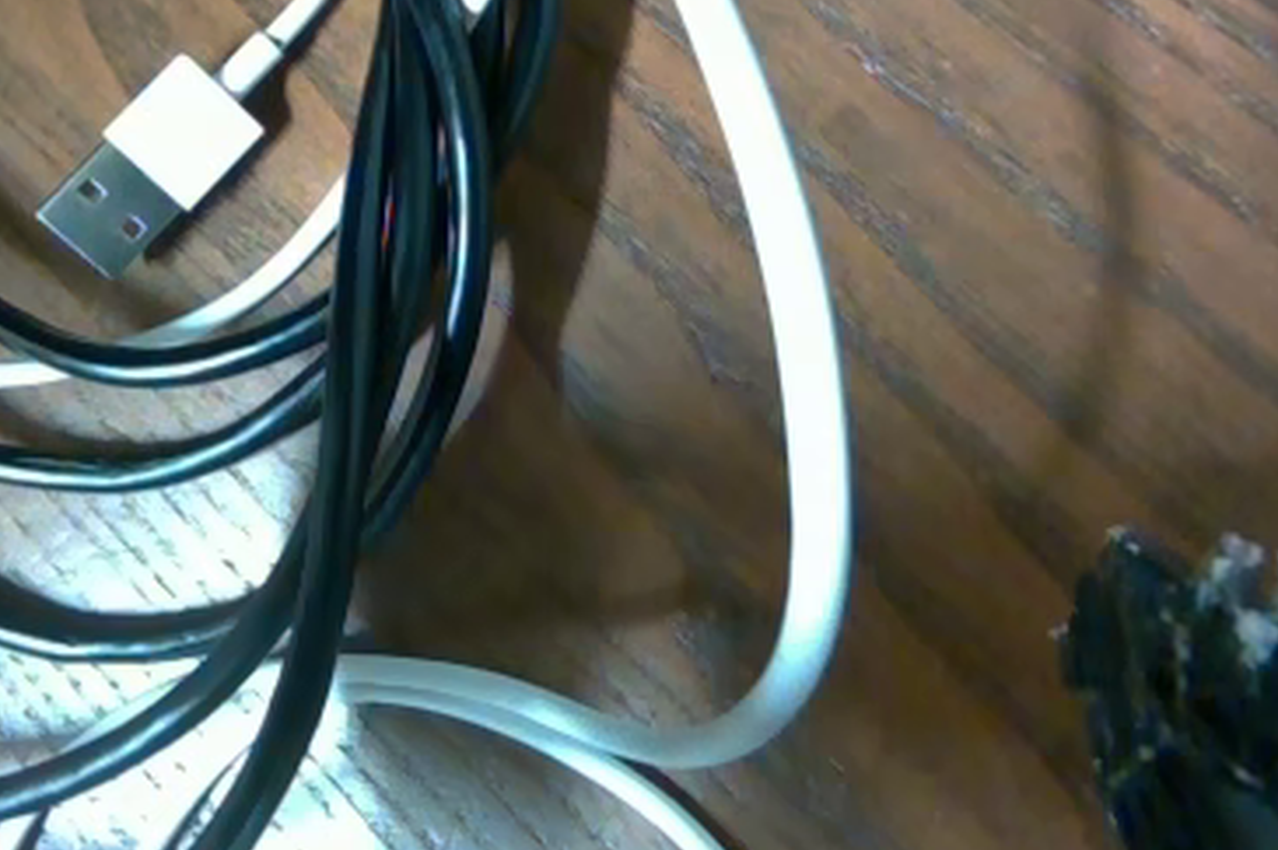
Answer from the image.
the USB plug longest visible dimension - 0.027 m.
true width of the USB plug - 0.015 m.
